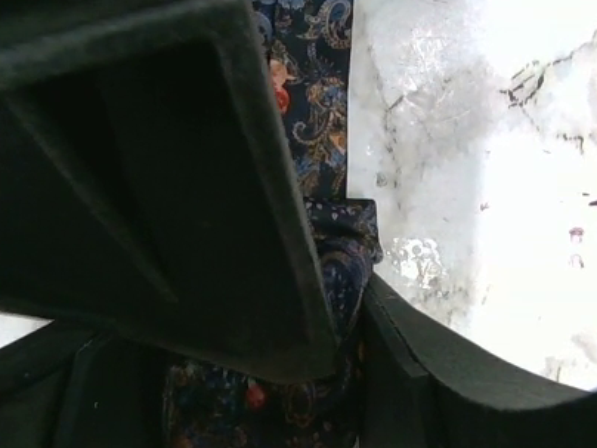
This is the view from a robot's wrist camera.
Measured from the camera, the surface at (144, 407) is 0.11 metres away.
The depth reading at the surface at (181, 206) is 0.07 metres.
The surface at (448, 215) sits 0.16 metres from the camera.
